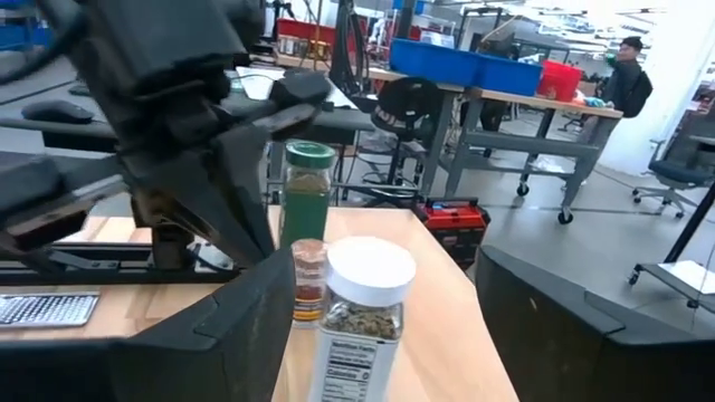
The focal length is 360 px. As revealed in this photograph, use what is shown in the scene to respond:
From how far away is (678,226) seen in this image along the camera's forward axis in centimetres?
351.8

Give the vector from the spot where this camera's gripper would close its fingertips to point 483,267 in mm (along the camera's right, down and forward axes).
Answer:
(25, 0, -7)

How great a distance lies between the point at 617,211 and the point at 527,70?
207.3 cm

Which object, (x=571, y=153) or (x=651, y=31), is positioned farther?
(x=651, y=31)

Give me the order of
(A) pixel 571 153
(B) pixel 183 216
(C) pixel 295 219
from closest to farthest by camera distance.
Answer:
(B) pixel 183 216
(C) pixel 295 219
(A) pixel 571 153

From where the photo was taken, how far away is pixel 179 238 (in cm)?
49.6

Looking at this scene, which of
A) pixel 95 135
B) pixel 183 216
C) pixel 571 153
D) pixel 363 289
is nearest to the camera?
pixel 363 289

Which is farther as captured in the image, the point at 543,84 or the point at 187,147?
the point at 543,84

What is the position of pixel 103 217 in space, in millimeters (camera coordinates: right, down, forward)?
(-434, 27, 622)

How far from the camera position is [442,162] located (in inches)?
112.98

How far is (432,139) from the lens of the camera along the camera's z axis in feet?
8.771

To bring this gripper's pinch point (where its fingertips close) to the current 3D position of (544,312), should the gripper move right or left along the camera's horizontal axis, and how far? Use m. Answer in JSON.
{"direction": "right", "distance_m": 0.028}

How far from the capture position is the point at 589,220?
10.807 feet

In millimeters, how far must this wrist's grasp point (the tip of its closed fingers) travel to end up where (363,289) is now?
64

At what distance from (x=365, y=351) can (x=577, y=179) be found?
11.372ft

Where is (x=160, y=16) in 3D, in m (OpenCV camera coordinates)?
(-0.076, -0.072, 0.141)

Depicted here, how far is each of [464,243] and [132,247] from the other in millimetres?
1875

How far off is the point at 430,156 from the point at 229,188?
259.9 centimetres

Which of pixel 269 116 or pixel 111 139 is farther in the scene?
pixel 111 139

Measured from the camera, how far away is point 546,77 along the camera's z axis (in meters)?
2.639

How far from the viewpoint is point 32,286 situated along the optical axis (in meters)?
0.459

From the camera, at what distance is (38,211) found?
15.0 cm

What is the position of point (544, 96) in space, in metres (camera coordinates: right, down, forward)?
(1.378, -0.766, 2.635)

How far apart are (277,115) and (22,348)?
19.6 centimetres

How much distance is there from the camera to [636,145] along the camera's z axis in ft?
14.083

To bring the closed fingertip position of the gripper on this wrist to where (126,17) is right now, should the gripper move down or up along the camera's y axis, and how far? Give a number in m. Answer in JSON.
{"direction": "up", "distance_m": 0.089}

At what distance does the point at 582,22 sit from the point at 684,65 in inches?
45.68
